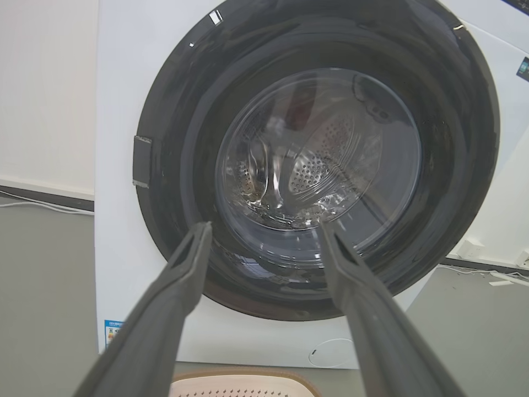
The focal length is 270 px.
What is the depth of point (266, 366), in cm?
56.0
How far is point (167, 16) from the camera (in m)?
0.276
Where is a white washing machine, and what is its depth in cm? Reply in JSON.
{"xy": [299, 113], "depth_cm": 35.3}
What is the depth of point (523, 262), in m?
1.057
